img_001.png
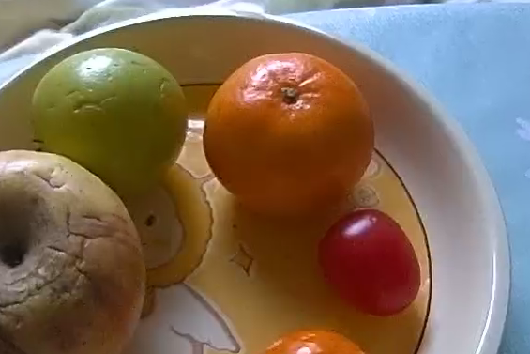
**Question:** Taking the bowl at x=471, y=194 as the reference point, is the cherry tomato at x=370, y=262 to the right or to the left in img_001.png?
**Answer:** Left.

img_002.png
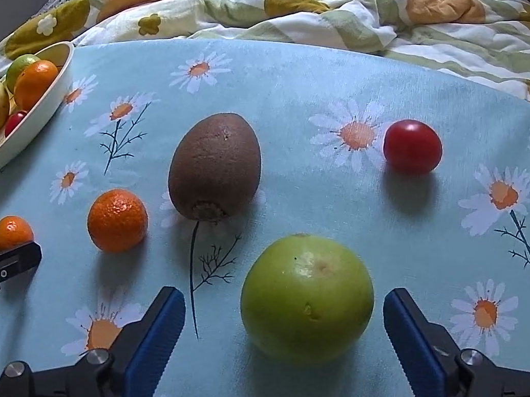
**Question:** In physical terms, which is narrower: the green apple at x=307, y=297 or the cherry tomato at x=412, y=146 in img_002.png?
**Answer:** The cherry tomato.

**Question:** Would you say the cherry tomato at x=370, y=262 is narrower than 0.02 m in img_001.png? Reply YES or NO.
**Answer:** NO.

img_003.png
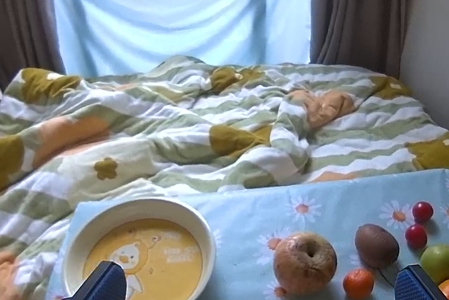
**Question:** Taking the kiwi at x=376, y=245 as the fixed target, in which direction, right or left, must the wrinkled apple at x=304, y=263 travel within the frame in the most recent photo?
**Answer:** Right.

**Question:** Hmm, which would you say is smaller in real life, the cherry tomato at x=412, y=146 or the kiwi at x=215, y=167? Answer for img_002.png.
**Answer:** The cherry tomato.

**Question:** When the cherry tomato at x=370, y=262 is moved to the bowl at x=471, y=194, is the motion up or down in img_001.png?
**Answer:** Up.

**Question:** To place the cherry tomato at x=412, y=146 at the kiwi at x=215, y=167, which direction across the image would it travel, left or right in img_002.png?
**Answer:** Left.

